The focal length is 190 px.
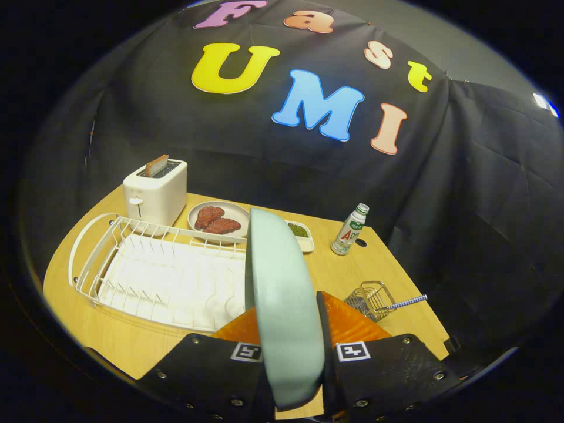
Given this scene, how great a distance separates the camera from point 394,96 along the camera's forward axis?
2.212 feet

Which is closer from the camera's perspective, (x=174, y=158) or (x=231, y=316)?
(x=231, y=316)

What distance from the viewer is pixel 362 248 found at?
647mm

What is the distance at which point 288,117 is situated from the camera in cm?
67.3

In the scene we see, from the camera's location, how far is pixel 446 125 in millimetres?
699

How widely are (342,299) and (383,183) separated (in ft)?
2.491

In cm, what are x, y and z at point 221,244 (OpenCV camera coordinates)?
(-15.6, 9.4, 46.5)

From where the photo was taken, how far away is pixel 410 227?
900mm

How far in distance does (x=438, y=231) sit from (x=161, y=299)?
1.138 metres

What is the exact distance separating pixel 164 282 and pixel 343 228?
49.7 centimetres

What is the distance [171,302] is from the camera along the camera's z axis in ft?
0.948

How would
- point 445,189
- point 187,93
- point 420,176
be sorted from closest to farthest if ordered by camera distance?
1. point 187,93
2. point 445,189
3. point 420,176

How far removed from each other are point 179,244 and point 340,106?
82.4cm

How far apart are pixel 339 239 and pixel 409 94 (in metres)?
0.970

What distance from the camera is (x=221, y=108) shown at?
601 mm

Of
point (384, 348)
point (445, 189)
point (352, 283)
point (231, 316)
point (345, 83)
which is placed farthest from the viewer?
point (445, 189)

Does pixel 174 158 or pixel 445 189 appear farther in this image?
pixel 445 189

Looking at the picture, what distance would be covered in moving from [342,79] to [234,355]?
3.114ft

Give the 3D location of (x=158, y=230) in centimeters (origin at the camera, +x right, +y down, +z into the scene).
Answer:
(-30.6, 4.8, 40.4)

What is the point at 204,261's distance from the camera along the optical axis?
0.414 meters

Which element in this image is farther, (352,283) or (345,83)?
(345,83)

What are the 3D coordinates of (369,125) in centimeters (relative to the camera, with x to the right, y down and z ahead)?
(39.3, -46.8, 74.6)

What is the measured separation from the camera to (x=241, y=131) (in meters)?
0.668
